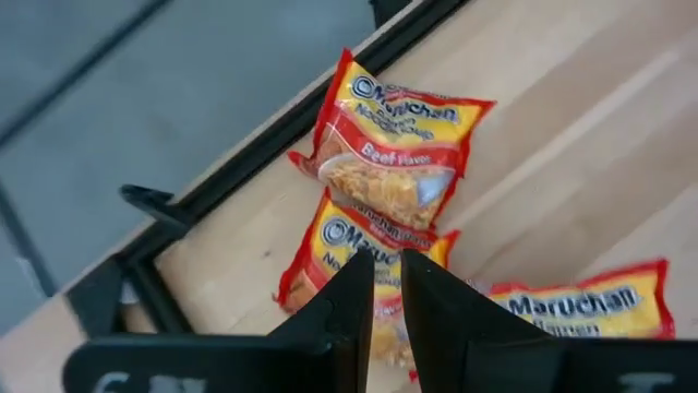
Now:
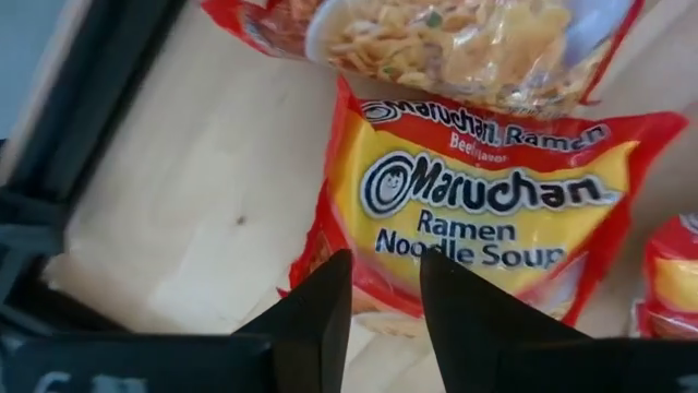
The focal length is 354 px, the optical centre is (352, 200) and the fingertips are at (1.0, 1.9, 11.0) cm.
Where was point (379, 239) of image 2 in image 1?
[325, 256]
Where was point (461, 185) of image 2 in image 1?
[374, 250]
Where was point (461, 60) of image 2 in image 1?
[375, 191]
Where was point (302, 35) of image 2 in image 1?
[318, 168]
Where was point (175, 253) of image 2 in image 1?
[227, 264]
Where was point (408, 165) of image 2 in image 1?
[345, 225]
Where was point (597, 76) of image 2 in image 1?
[437, 213]
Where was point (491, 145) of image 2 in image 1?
[394, 238]
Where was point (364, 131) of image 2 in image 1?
[329, 205]
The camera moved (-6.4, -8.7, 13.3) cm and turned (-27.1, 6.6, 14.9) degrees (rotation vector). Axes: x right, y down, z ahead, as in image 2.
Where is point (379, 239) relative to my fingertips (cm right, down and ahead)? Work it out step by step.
In image 1: (325, 256)
Lens distortion: small
With the camera's turn undone = (325, 256) rotated by (27.1, -6.6, -14.9) degrees = (275, 97)
Shift in y = 97 - 239 = -142 px
Pixels from centre = 97 - 200 = -103 px
Depth = (focal length × move down - pixels from centre × move ahead) / shift = (354 × (-8.7) - (-103) × 13.3) / (-142) = (-3079.8 - (-1369.9)) / (-142) = -1709.9 / (-142) = 12.0 cm
Right of the camera = (x - centre x) × depth / focal length = (379 - 352) × 12.0 / 354 = 0.9 cm
Down from the camera = (y - centre y) × depth / focal length = (239 - 200) × 12.0 / 354 = 1.3 cm
Offset = (right, down, depth) - fingertips = (0.9, 1.3, 12.0) - (1.0, 1.9, 11.0) = (-0.1, -0.6, 1.0) cm
Between the fingers? maybe
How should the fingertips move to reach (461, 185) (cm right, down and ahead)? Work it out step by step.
In image 1: (374, 250)
Lens distortion: small
With the camera's turn undone = (374, 250) rotated by (27.1, -6.6, -14.9) degrees = (323, 77)
Shift in x = 323 - 461 = -138 px
Pixels from centre = 323 - 352 = -29 px
Depth = (focal length × move right - pixels from centre × move ahead) / shift = (354 × (-6.4) - (-29) × 13.3) / (-138) = (-2265.6 - (-385.7)) / (-138) = -1879.9 / (-138) = 13.6 cm
Right of the camera = (x - centre x) × depth / focal length = (461 - 352) × 13.6 / 354 = 4.2 cm
Down from the camera = (y - centre y) × depth / focal length = (185 - 200) × 13.6 / 354 = -0.6 cm
Offset = (right, down, depth) - fingertips = (4.2, -0.6, 13.6) - (1.0, 1.9, 11.0) = (3.2, -2.5, 2.6) cm
Between the fingers? no
